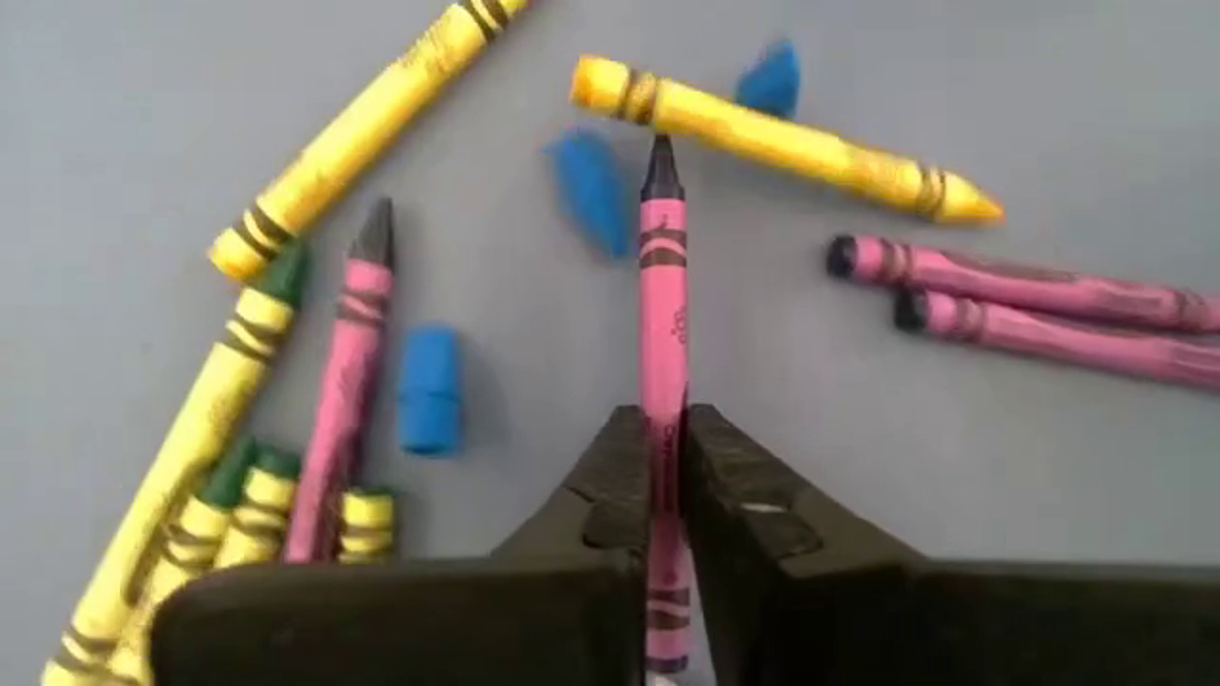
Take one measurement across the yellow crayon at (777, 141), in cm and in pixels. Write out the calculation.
Physical span ≈ 9.0 cm
Endpoints: (575, 76), (1003, 214)
Apparent span = √((1003 - 575)² + (214 - 76)²) = 450 px
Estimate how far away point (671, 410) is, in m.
0.108
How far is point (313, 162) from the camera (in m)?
0.116
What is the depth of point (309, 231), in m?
0.122
